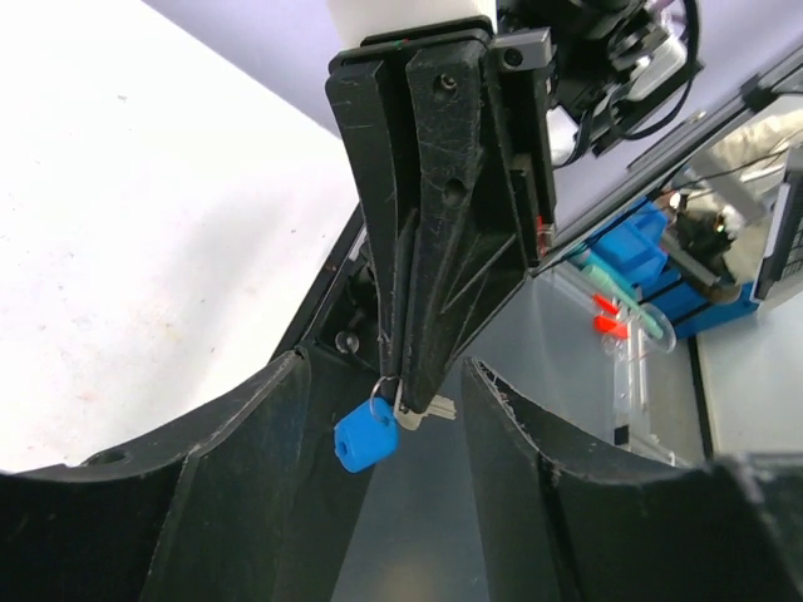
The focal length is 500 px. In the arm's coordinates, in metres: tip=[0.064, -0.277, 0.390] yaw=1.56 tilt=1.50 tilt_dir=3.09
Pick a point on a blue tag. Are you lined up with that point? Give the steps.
Blue tag: at (366, 435)
Where the gripper would land, going straight down: (167, 539)
Error right in the image ≈ 0.017 m
Error up in the image ≈ -0.007 m (measured parallel to the ground, though from here the point appears above the landing spot)
Image right, in the arm's axes = (cos(yaw), sin(yaw)) = (cos(1.56), sin(1.56)) = (0.011, 1.000)
Image up, in the arm's axes = (-sin(yaw), cos(yaw)) = (-1.000, 0.011)
Move = error right × image right + error up × image up = 0.017 × (0.011, 1.000) + (-0.007) × (-1.000, 0.011) = (0.007, 0.017) m
Target = tip + move = (0.064, -0.277) + (0.007, 0.017) = (0.071, -0.260) m
Distance to move = √(0.007² + 0.017²) = 0.018 m
Lined up (within 0.02 m)? 0.018 < 0.02, so yes
